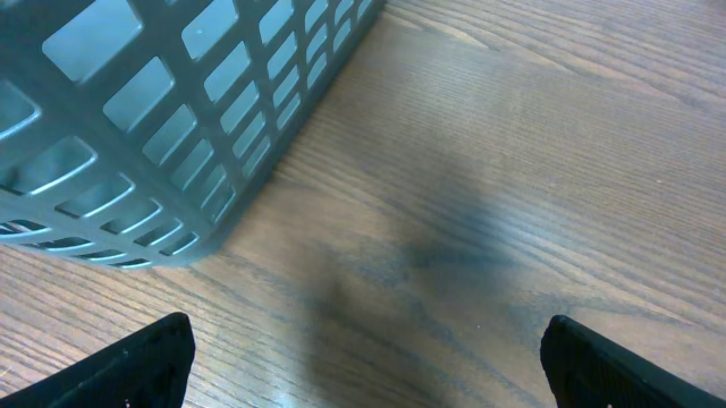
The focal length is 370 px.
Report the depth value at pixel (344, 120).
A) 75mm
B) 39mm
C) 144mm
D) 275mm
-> D
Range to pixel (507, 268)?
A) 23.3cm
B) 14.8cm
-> A
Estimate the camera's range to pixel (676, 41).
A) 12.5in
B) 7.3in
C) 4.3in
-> A
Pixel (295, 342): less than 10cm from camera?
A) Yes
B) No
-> B
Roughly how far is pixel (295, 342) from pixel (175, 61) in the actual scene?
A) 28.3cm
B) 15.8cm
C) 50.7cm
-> B
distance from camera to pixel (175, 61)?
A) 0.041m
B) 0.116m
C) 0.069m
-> B
